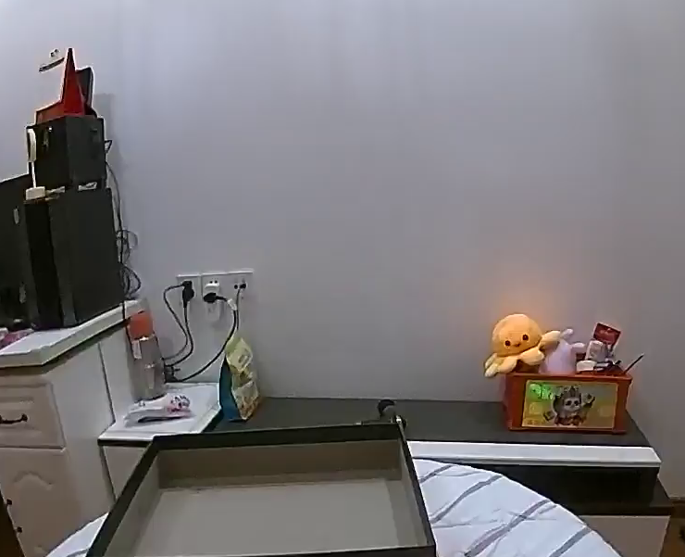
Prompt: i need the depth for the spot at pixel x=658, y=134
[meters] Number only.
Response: 1.46

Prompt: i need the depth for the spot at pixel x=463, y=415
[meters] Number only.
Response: 1.53

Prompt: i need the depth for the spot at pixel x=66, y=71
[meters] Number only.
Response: 1.43

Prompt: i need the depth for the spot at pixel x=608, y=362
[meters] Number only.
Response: 1.46

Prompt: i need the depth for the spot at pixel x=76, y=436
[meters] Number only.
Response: 1.34

